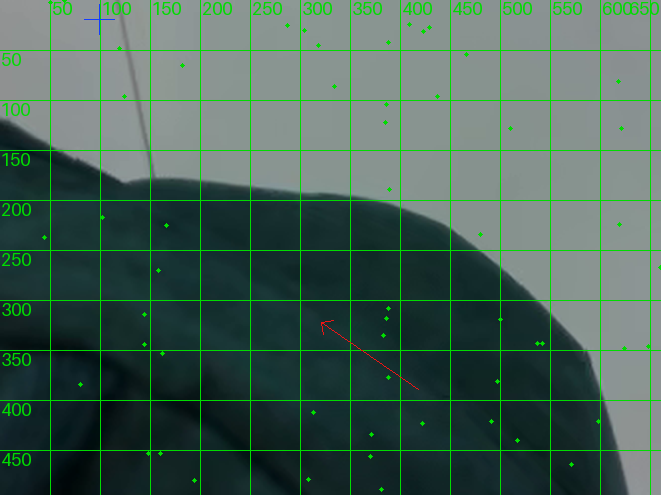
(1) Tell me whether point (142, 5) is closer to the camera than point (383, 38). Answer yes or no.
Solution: No.
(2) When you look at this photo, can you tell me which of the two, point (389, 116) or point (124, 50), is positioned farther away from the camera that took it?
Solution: Point (124, 50).
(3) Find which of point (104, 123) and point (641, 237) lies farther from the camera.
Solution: Point (104, 123).
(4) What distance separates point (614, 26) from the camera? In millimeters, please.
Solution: Approximately 527 mm.
